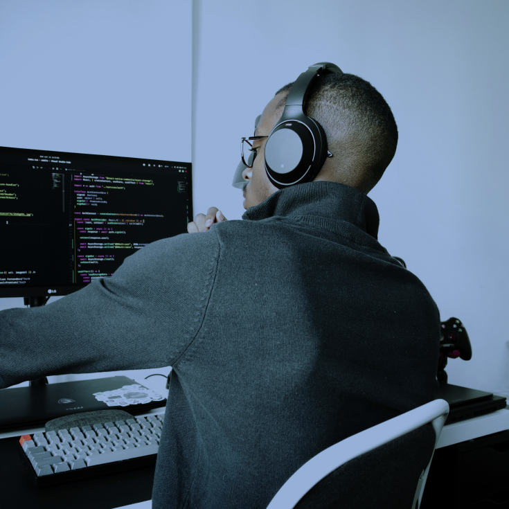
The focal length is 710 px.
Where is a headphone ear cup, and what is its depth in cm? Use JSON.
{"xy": [289, 153], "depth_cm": 106.1}
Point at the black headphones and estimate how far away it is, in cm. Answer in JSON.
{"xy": [297, 135], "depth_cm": 105.4}
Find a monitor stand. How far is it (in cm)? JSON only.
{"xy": [36, 305], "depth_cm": 144.1}
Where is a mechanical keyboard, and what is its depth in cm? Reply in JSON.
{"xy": [91, 449], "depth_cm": 105.1}
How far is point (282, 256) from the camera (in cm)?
86.5
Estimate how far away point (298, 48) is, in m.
2.01
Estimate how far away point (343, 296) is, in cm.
88.8
